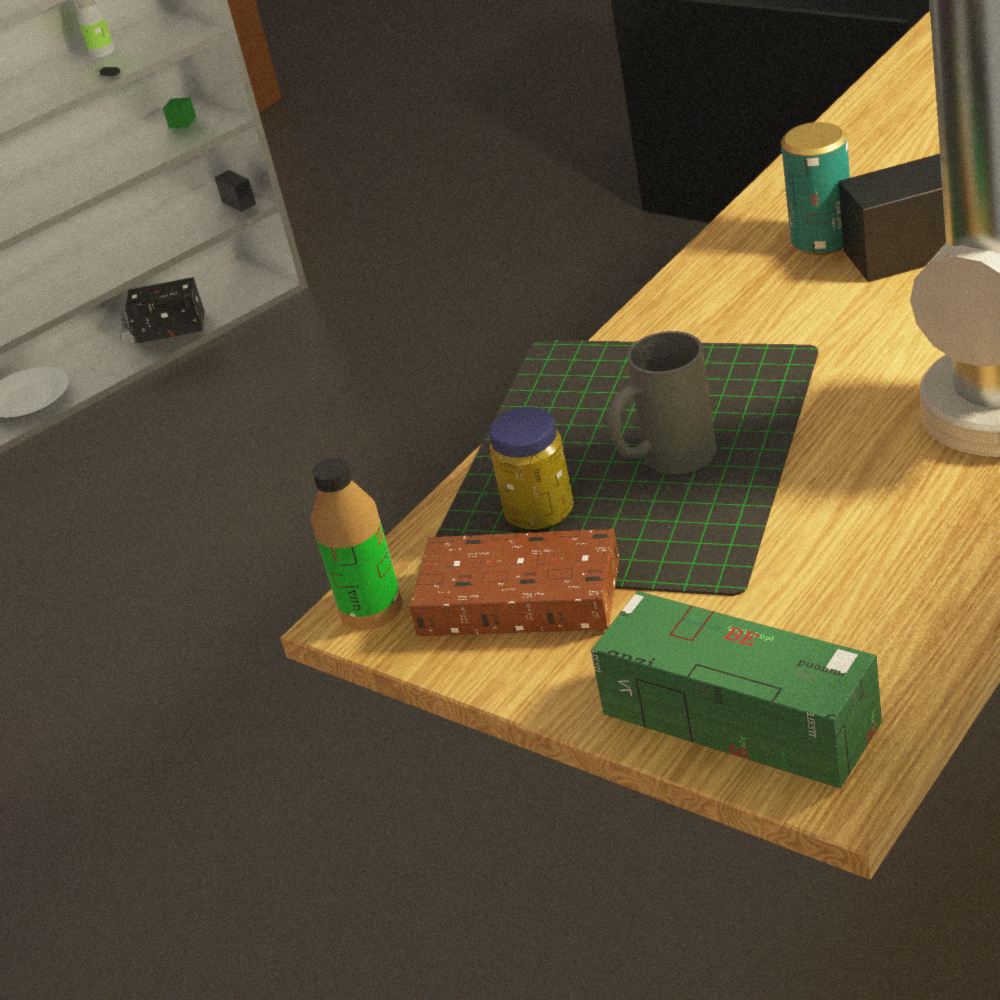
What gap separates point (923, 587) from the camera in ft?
4.921

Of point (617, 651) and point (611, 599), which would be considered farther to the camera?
point (611, 599)

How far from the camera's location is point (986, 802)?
218.9cm

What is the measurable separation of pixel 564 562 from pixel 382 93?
272.1 cm

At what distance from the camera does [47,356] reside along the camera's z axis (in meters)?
3.395

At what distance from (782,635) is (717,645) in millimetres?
49

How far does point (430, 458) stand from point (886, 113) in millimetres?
1046

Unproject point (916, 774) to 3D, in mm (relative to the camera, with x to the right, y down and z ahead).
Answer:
(301, 198, 1344)

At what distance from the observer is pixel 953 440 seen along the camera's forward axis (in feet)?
5.323

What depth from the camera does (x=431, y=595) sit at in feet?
5.071

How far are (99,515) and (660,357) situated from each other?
1.542 meters

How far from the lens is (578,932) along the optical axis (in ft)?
7.039

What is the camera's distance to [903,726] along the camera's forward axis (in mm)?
1383

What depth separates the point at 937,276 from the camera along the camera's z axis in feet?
5.061

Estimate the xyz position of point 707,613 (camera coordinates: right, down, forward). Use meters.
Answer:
(0.158, 0.086, 1.417)

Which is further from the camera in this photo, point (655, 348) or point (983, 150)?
point (655, 348)

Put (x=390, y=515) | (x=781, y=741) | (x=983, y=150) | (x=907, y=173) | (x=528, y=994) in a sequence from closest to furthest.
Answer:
(x=781, y=741) < (x=983, y=150) < (x=907, y=173) < (x=528, y=994) < (x=390, y=515)
